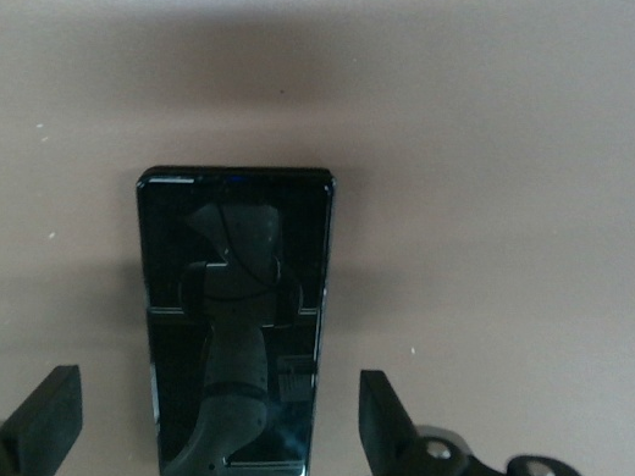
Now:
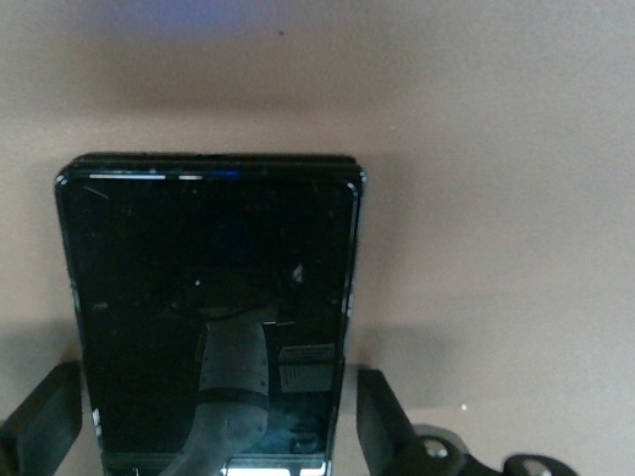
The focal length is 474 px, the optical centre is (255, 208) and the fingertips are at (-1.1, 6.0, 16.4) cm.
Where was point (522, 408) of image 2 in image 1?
[466, 360]
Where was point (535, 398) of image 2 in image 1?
[476, 352]
